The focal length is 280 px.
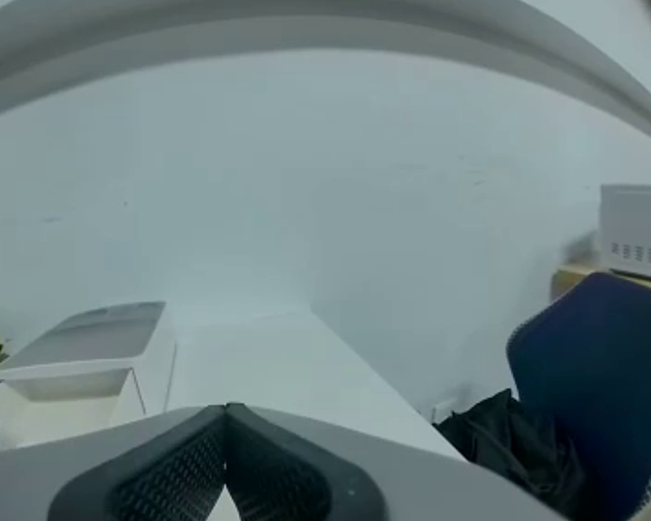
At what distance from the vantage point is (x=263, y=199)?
1.772ft

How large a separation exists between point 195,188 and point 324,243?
28.6 cm

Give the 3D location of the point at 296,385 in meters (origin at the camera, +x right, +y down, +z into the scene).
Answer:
(-0.028, 0.151, 0.321)

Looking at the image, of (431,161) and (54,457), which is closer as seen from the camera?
(54,457)

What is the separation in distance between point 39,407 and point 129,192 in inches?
16.37

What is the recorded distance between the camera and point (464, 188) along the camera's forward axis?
714mm

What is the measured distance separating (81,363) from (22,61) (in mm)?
714

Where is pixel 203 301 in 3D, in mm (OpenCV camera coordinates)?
(-242, 83, 519)

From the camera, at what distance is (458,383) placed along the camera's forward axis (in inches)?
31.52

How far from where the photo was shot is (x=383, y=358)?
687mm

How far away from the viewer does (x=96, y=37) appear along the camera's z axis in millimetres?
367

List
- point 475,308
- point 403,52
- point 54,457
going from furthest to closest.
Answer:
1. point 475,308
2. point 403,52
3. point 54,457

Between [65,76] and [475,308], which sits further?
[475,308]

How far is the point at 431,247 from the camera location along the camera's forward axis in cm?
69.3

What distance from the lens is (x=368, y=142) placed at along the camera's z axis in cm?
60.8

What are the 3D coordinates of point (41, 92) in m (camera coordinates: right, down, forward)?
(-0.564, -0.386, 0.334)

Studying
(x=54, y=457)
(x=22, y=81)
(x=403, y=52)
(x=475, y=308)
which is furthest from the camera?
(x=475, y=308)

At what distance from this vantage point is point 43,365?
0.569 ft

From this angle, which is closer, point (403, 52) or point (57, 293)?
point (57, 293)

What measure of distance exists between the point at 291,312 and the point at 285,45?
576 millimetres

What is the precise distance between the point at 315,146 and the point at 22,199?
0.65 m

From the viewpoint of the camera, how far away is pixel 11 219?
34.0 cm

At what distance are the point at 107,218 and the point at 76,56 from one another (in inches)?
15.16
